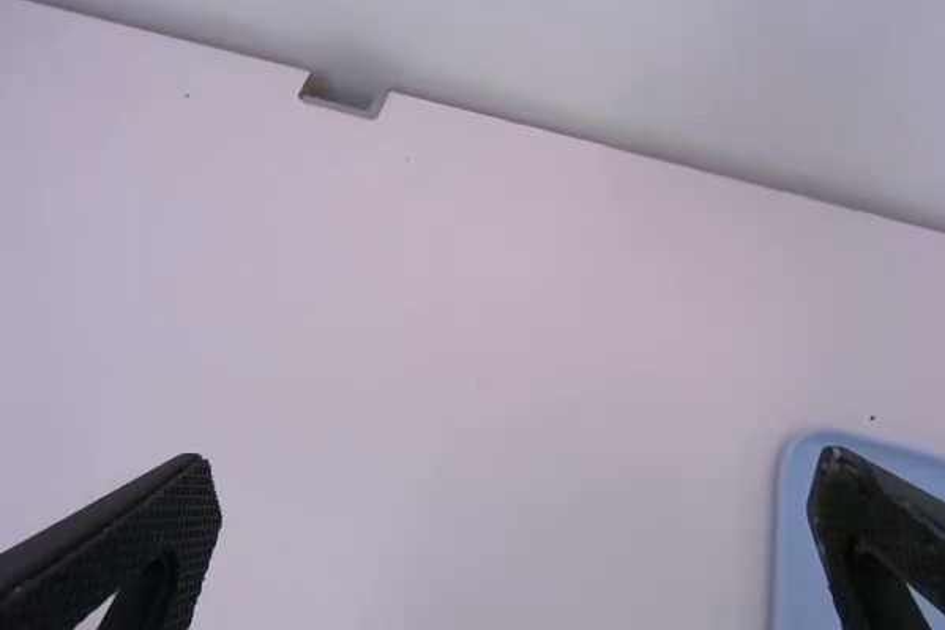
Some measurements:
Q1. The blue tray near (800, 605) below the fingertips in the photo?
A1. yes

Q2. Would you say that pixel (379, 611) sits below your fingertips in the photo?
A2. yes

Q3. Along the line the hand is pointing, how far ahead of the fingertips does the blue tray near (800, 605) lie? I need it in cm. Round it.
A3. 15 centimetres

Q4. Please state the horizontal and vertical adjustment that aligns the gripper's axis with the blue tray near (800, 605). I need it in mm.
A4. right 159 millimetres, down 243 millimetres

